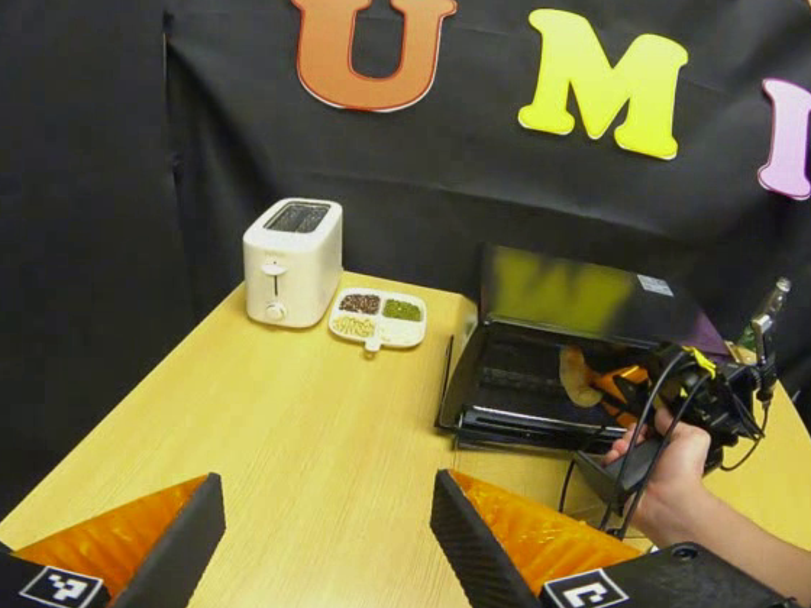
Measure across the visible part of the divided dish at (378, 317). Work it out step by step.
Real span ≈ 14.5 cm
Opposite edges: (330, 315), (426, 329)
Span in the image = sqrt((426 - 330)^2 + (329 - 315)^2) = 97 px
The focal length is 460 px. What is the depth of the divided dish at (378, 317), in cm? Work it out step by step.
Distance = focal length * real span / span in the image = 460 * 14.5 / 97 = 68.8 cm
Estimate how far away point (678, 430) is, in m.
0.26
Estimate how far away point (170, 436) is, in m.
0.46
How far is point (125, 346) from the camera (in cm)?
86.3
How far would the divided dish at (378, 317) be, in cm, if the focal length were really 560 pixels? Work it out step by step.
Distance = focal length * real span / span in the image = 560 * 14.5 / 97 = 83.7 cm
